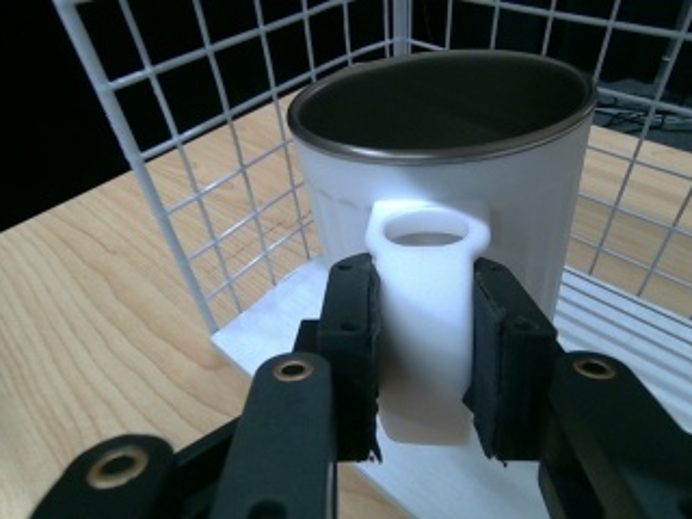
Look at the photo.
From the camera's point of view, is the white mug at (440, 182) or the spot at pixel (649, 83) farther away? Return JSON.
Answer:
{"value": "spot at pixel (649, 83)"}
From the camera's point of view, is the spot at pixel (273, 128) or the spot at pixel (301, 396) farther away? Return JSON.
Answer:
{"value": "spot at pixel (273, 128)"}
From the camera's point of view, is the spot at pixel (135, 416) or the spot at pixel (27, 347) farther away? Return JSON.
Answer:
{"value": "spot at pixel (27, 347)"}
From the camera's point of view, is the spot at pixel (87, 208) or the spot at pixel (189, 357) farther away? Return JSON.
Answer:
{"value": "spot at pixel (87, 208)"}
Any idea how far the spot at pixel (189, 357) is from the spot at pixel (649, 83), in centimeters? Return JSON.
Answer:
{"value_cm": 210.7}
